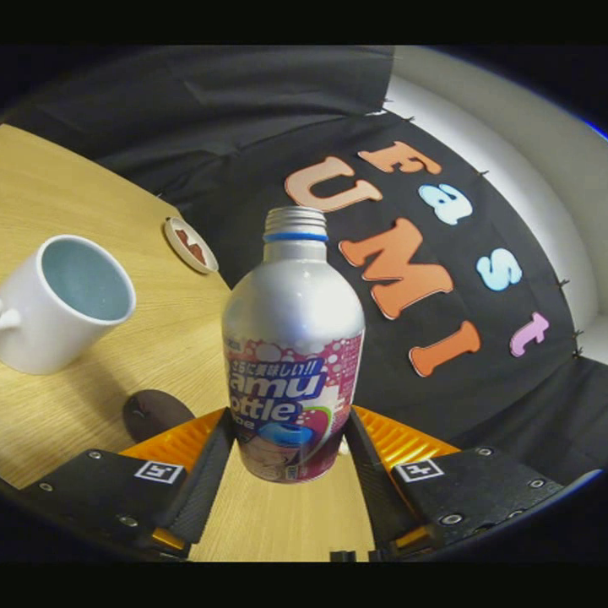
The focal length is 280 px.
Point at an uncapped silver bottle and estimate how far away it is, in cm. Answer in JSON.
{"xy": [293, 355], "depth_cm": 10.3}
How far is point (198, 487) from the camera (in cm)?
7.5
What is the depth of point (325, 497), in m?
0.433
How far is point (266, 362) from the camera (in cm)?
10.6
